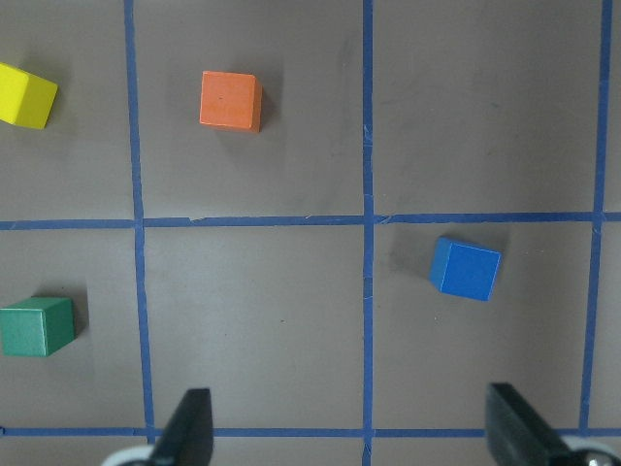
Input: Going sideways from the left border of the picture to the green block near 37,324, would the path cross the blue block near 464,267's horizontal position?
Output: No
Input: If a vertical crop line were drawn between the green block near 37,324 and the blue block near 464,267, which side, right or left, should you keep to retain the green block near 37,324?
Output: Left
